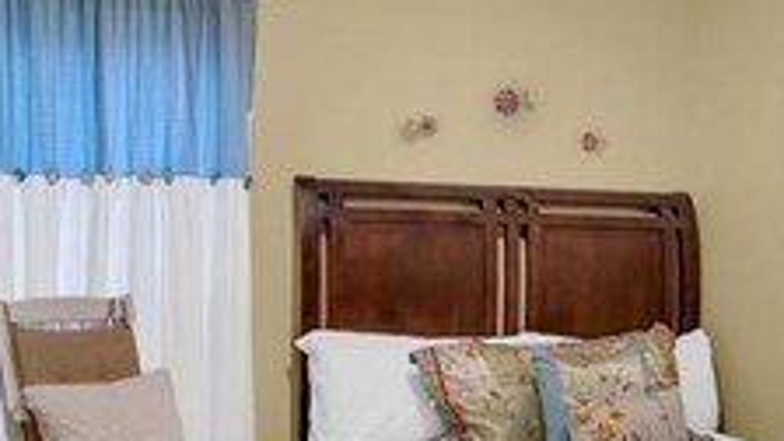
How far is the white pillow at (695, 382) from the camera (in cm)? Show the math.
Endpoints: (692, 330), (706, 435)
Physical span ≈ 37.3 cm
Apparent span = √((706 - 692)² + (435 - 330)²) = 106 px
Focal length ≈ 1030 px
Distance = focal length × physical span / apparent span = 1030 × 37.3 / 106 = 362.4 cm
